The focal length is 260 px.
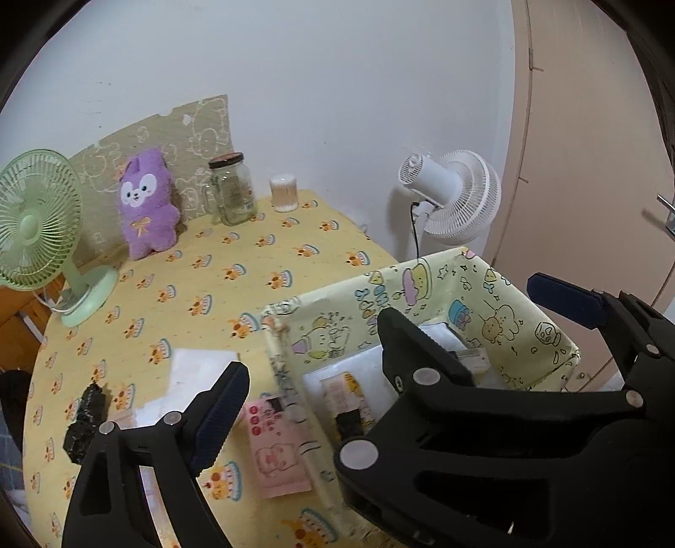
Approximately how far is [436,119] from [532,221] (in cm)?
58.0

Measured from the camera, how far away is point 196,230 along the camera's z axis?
0.486 m

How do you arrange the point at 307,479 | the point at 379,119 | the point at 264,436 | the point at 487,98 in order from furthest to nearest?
1. the point at 487,98
2. the point at 379,119
3. the point at 264,436
4. the point at 307,479

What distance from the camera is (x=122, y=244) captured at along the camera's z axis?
1.497 feet

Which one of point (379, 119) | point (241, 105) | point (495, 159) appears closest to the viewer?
point (241, 105)

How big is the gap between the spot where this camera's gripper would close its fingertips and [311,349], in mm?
80

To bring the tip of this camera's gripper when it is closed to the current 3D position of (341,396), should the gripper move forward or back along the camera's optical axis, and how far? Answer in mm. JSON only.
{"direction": "forward", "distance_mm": 34}

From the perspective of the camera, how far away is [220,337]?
27.7 cm

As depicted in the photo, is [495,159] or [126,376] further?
[495,159]

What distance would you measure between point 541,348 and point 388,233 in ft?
2.438

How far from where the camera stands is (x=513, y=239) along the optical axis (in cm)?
95.4

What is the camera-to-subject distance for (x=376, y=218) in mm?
799

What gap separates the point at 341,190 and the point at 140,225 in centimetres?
51.6

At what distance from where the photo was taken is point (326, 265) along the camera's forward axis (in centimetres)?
37.1

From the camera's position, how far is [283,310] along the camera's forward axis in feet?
0.566

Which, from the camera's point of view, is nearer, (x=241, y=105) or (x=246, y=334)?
(x=246, y=334)

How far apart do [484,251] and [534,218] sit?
353 millimetres

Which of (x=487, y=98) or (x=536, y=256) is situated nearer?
(x=487, y=98)

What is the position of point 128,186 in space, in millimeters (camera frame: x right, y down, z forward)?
(-422, -215, 356)

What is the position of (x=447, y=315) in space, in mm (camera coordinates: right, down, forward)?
(115, 22, 261)

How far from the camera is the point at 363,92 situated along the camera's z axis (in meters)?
0.518

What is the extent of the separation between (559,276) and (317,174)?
99.1 centimetres

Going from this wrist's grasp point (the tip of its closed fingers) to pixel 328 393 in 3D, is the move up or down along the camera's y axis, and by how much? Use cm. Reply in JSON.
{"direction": "down", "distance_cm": 3.3}

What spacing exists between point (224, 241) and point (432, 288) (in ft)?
1.240

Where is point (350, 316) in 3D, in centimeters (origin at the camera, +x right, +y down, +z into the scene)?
(0.8, 1.7, 20.2)

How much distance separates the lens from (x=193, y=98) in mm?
363

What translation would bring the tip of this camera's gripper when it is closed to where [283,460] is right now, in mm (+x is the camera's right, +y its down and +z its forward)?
(-45, 97, 41)
